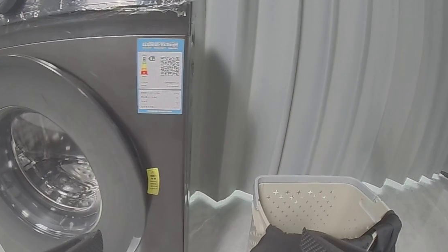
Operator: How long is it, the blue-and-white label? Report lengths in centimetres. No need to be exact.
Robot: approx. 11 cm
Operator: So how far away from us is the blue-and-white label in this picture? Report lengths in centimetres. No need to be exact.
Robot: approx. 30 cm
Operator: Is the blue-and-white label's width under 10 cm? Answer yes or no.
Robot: yes
